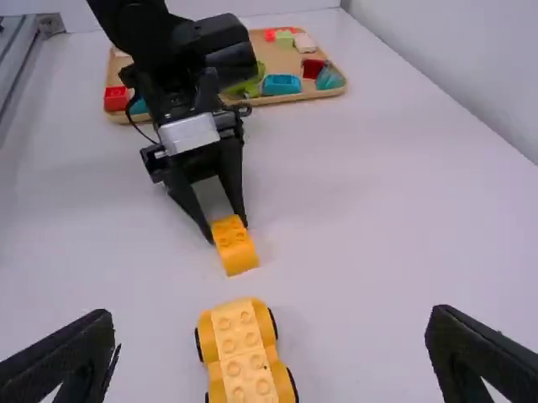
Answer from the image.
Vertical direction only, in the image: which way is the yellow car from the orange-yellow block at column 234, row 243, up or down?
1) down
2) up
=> 1)
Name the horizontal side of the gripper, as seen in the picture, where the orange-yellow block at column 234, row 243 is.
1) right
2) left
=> 2)
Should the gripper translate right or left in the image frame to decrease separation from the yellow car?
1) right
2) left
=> 2)
